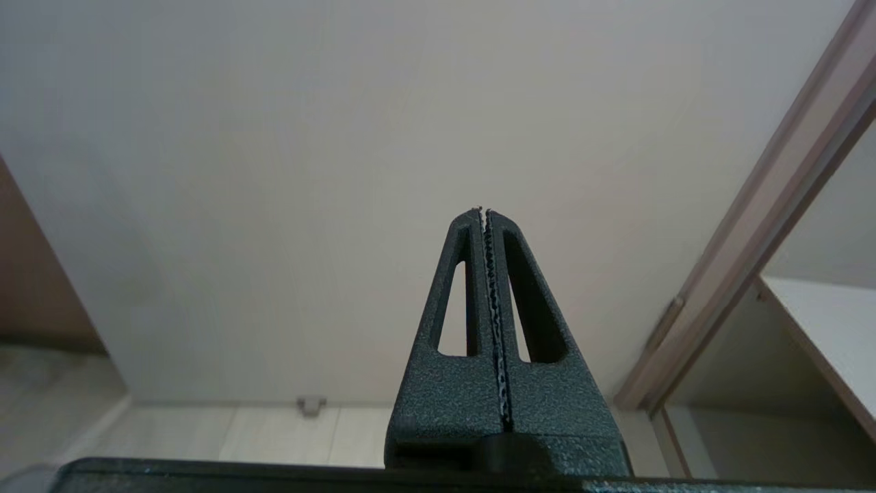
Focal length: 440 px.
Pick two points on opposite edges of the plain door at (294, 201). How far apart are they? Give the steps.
True span ≈ 91.3 cm
Edges: (27, 201), (731, 201)
Span in pixels = 731 - 27 = 704 px
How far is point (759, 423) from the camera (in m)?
0.780
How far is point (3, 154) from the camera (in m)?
0.507
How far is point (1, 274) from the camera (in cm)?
81.2
